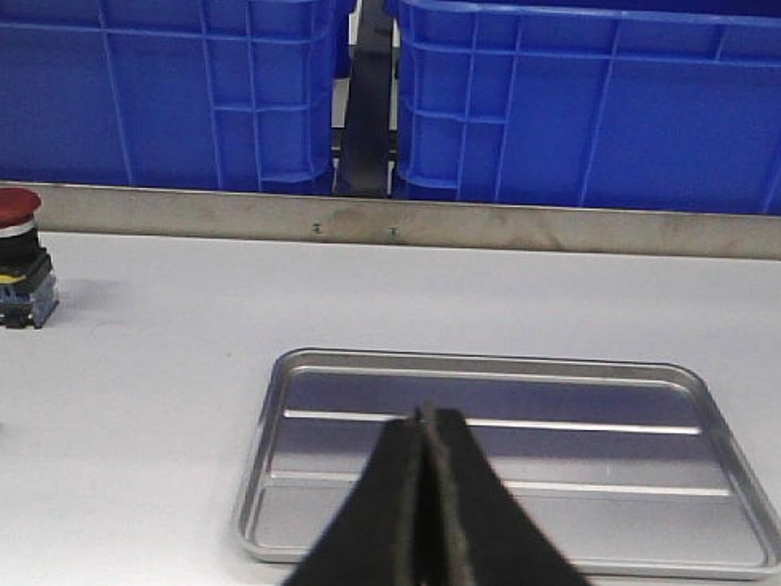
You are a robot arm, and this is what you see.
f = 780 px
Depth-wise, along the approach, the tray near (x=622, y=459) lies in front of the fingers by 23.1 centimetres.
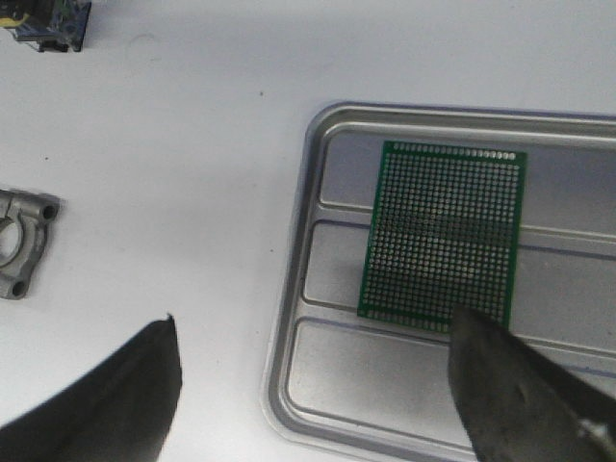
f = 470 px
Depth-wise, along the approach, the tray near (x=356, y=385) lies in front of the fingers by 6.4 centimetres.
